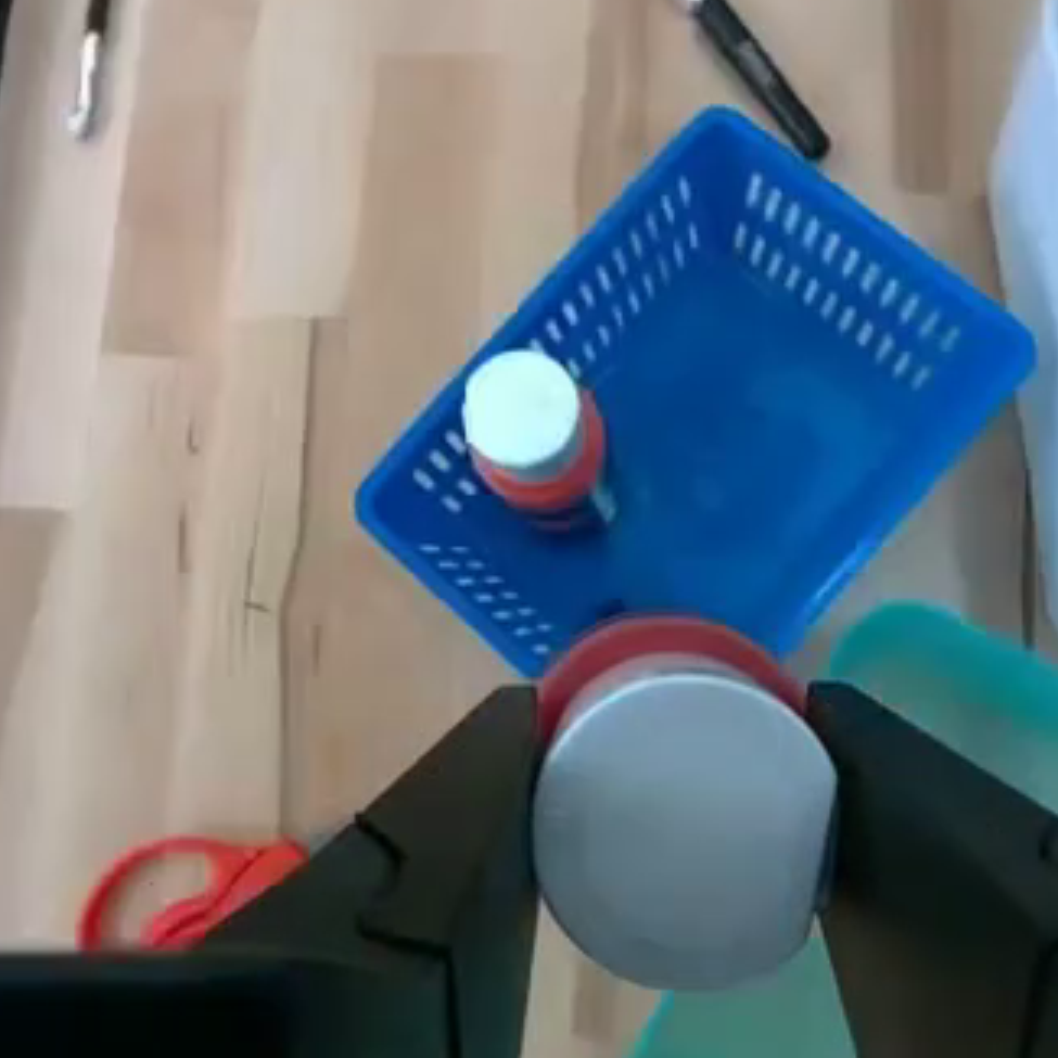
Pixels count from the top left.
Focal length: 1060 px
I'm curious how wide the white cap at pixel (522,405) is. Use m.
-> 0.026 meters
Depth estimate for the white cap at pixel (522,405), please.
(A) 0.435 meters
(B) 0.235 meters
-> B
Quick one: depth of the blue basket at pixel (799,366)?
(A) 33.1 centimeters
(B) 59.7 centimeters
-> A
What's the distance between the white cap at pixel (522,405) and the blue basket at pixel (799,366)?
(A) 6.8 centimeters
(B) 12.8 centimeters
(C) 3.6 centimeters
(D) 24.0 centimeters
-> B
